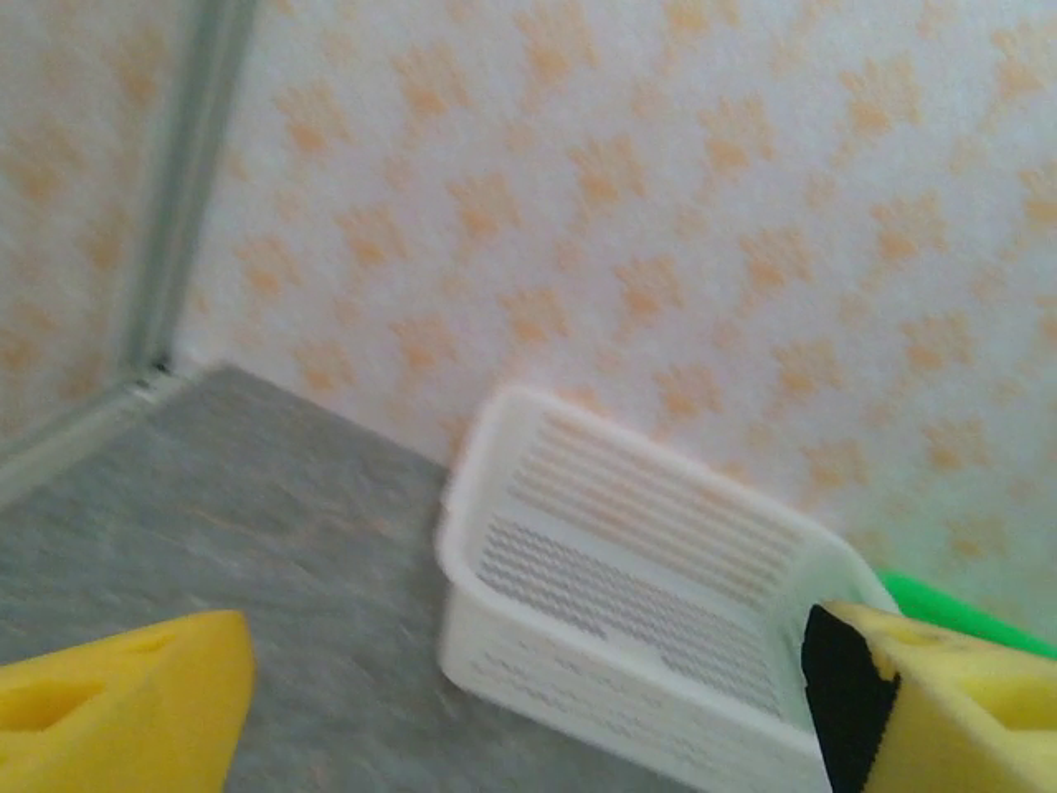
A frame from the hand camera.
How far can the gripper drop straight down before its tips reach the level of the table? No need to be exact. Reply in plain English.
I'd estimate 25 cm.
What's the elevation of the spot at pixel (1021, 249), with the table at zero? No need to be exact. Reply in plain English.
It's 37 cm up.
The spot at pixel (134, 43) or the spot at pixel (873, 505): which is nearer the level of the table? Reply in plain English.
It's the spot at pixel (873, 505).
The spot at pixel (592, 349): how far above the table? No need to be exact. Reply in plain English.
It's 16 cm up.
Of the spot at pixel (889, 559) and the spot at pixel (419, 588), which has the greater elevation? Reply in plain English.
The spot at pixel (889, 559) is higher.
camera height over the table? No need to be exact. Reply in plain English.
The camera is at 32 cm.
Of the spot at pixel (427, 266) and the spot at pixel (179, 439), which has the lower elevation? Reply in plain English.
It's the spot at pixel (179, 439).
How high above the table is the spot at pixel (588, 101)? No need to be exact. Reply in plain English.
It's 32 cm up.
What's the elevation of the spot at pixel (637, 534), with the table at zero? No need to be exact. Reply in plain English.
It's 3 cm up.
